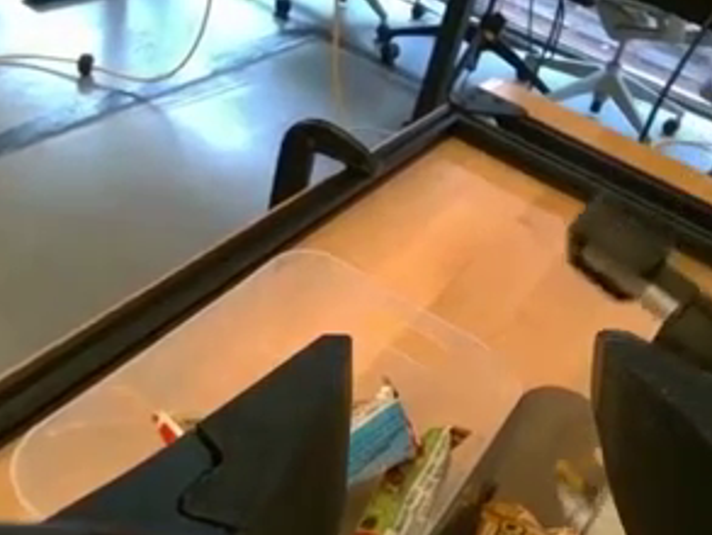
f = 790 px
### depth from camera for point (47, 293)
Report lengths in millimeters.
1641 millimeters.

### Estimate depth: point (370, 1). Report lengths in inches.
119.2 inches.

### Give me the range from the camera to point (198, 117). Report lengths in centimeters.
231.1 centimeters.

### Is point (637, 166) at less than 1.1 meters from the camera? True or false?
True.

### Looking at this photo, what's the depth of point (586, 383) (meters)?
0.507 meters.

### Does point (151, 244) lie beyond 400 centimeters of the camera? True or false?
False.

